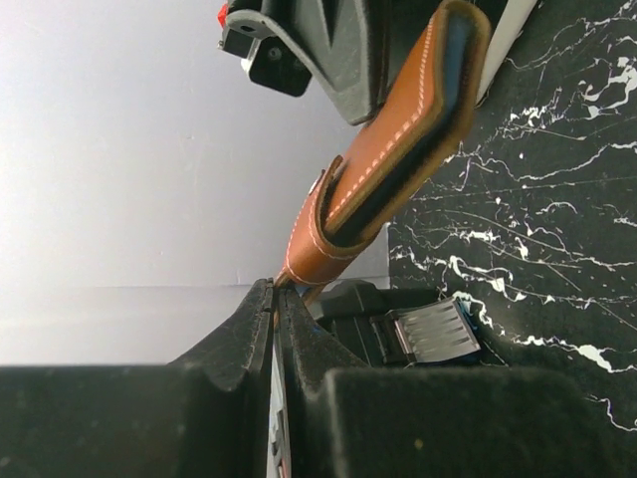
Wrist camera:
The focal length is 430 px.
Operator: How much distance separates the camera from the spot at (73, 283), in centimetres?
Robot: around 55.4 cm
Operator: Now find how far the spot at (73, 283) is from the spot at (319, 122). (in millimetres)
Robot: around 415 mm
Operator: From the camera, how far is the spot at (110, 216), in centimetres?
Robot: around 56.5 cm
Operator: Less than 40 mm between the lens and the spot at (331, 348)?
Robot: no
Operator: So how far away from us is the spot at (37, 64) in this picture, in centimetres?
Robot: around 53.3 cm
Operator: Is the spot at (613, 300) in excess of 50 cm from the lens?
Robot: no
